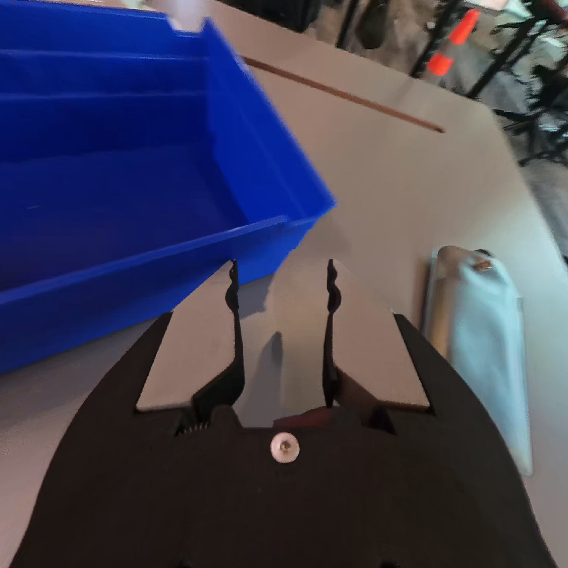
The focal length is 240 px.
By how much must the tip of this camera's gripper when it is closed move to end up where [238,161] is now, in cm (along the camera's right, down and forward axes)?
(-4.3, -10.2, 7.3)

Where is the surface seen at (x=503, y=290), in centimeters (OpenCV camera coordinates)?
(24.2, 0.8, 26.2)

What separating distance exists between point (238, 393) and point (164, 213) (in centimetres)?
20.7

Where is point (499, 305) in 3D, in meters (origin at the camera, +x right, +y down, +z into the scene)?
(0.230, 0.023, 0.254)

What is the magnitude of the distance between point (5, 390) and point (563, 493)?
0.431 m

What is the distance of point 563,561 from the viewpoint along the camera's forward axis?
7.10 inches

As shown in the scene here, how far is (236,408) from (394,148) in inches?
15.84

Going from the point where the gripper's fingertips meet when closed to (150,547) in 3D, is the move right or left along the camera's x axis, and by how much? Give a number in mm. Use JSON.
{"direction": "left", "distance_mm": 21}

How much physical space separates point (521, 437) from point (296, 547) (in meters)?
0.274

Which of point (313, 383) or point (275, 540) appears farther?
point (313, 383)

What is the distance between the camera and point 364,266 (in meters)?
0.256

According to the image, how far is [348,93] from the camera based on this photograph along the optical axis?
1.295 feet

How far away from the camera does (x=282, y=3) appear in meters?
1.217

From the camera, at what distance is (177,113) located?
239 mm

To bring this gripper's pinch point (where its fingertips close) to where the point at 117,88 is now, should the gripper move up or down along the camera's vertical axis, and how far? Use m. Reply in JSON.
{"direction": "up", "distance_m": 0.153}

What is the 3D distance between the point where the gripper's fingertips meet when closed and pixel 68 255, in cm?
17.7

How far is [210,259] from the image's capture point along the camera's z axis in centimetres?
13.5

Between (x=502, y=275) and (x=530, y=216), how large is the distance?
0.613 ft

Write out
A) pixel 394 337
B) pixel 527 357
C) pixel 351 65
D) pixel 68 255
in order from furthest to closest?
pixel 351 65
pixel 527 357
pixel 68 255
pixel 394 337

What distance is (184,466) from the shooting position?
0.154 ft

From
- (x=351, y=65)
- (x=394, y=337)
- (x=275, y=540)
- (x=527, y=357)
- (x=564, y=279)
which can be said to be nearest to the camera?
(x=275, y=540)

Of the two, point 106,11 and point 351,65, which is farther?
point 351,65

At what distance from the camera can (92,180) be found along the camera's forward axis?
0.223 m

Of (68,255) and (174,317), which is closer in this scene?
(174,317)

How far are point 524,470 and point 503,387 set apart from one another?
2.46 inches

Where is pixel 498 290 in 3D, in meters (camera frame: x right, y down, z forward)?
(0.234, 0.008, 0.261)

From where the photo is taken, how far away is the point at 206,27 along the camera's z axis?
202 millimetres
